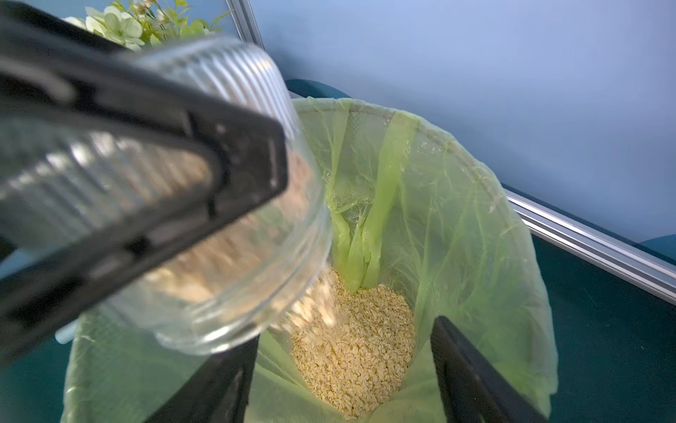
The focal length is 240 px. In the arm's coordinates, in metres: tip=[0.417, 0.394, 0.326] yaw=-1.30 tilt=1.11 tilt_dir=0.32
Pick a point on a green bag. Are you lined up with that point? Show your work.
Green bag: pixel (405, 168)
Where the gripper would land if lowered straight down: (359, 371)
Gap right in the image ≈ 0.057 m
Gap up in the image ≈ 0.146 m
Image right, in the arm's axes = (cos(yaw), sin(yaw)) = (cos(-1.30), sin(-1.30)) = (0.267, -0.964)
Image up, in the arm's axes = (-sin(yaw), cos(yaw)) = (0.964, 0.267)
Move = gap right × image right + gap up × image up = 0.057 × (0.267, -0.964) + 0.146 × (0.964, 0.267) = (0.156, -0.016) m
Target = tip + move = (0.417, 0.394) + (0.156, -0.016) = (0.573, 0.378) m
Distance to move = √(0.156² + (-0.016)²) = 0.157 m
Lined up (within 0.02 m)? 0.157 ≥ 0.02, so no
